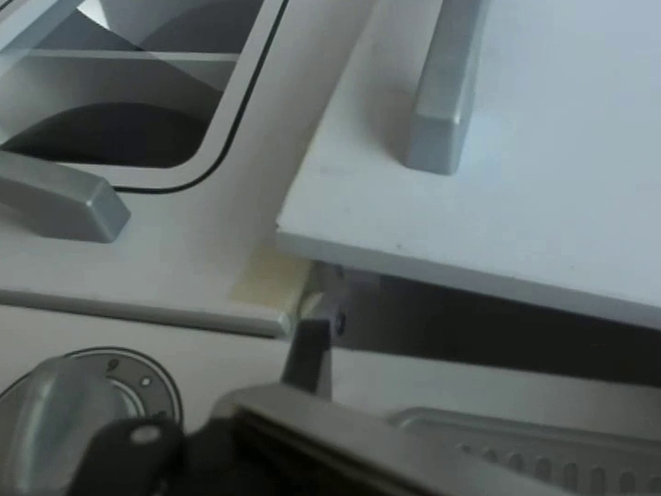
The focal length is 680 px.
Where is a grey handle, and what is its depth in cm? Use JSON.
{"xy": [442, 109], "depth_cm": 16.3}
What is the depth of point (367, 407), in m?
0.168
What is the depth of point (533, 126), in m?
0.184
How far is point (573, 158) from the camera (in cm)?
17.6
